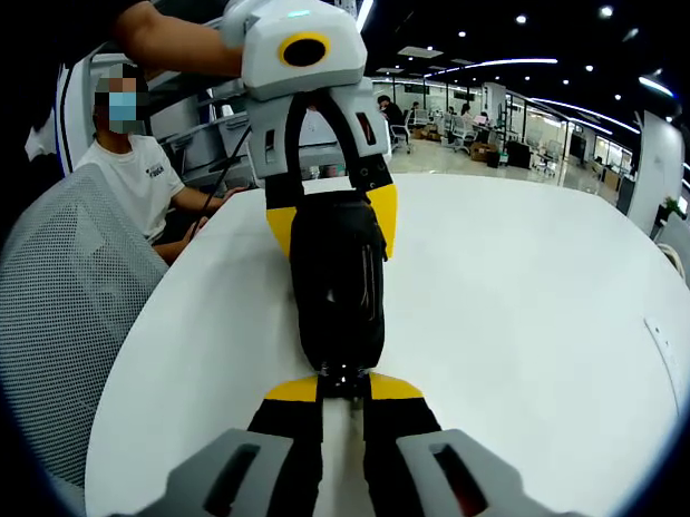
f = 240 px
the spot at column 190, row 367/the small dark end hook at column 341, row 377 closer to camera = The small dark end hook at column 341, row 377
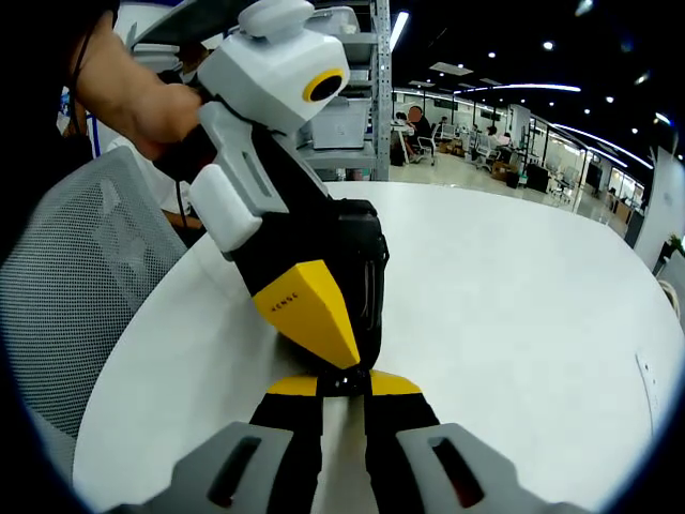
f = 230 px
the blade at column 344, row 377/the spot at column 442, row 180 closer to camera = The blade at column 344, row 377
